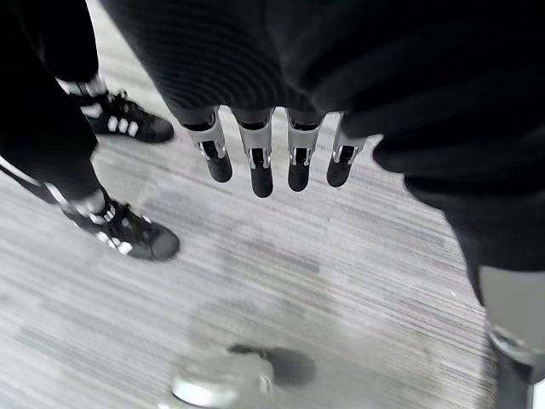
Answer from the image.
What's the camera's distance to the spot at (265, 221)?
24.2 in.
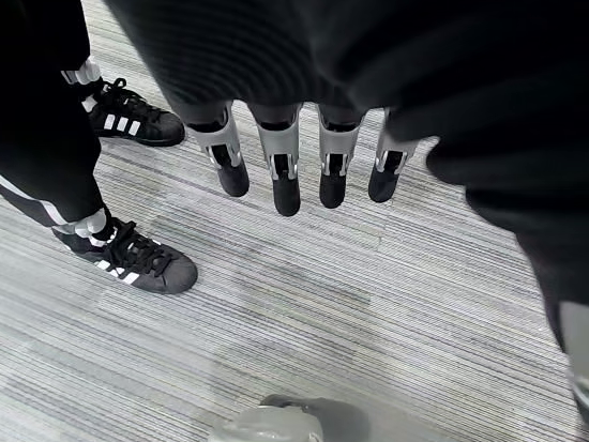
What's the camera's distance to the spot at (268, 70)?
3.1 in.
